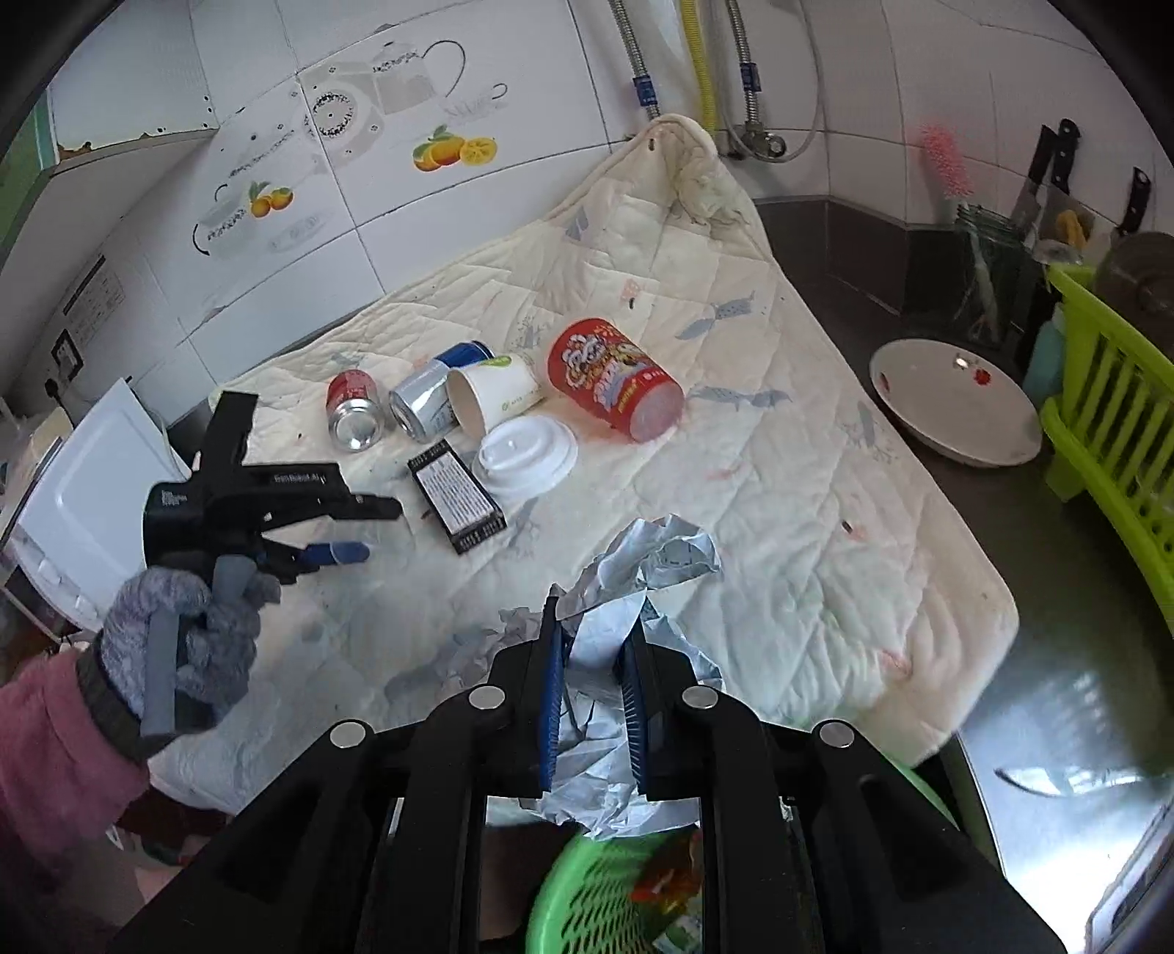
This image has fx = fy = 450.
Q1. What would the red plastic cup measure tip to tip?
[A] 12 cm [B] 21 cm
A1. A

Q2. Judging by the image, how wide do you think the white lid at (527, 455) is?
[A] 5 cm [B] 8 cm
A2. B

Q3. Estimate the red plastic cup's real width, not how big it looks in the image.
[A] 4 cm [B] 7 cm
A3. B

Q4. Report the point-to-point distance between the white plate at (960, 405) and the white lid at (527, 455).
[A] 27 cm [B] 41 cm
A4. B

